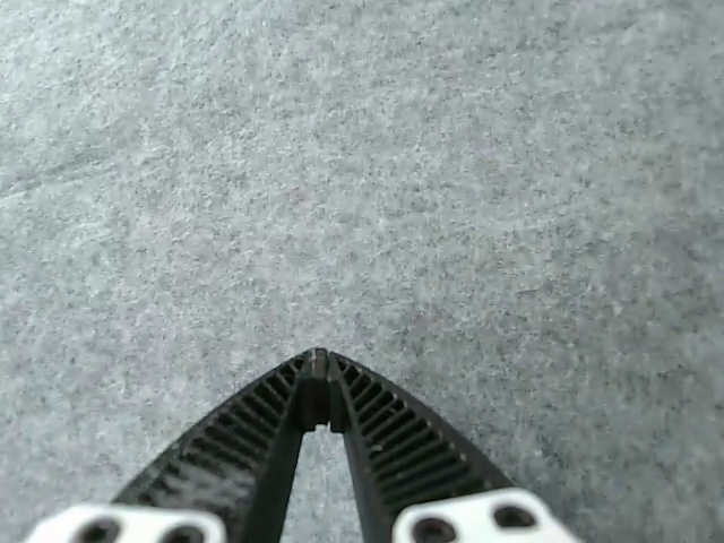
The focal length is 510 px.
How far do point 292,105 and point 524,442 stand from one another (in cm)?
13.3

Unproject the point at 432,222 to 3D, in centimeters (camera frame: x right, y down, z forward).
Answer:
(2.6, -1.4, 15.8)

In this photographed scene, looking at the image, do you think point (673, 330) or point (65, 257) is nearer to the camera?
point (673, 330)

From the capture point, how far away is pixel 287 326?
164 mm

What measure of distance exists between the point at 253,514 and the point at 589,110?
0.460 ft

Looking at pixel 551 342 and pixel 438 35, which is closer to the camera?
pixel 551 342

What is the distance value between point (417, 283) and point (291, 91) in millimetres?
87

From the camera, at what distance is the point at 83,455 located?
0.571ft

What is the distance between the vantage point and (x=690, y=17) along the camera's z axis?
150 millimetres

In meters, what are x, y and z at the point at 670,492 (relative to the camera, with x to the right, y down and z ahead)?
(0.077, 0.054, 0.124)

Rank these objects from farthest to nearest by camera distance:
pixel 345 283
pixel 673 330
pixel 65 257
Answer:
pixel 65 257 → pixel 345 283 → pixel 673 330

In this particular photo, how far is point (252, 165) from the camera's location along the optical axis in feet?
0.603

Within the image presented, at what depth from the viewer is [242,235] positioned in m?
0.177

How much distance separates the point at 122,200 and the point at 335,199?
0.285 ft

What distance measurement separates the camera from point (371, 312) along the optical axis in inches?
6.17

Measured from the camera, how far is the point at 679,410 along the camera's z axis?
0.127m

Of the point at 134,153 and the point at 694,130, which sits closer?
the point at 694,130

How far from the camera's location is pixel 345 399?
0.107 m

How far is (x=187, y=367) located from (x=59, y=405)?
0.171 feet

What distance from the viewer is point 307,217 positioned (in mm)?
172

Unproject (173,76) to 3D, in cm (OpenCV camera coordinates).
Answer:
(-7.0, -7.6, 20.7)

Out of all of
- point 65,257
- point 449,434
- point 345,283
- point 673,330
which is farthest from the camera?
point 65,257

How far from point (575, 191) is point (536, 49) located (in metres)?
0.050
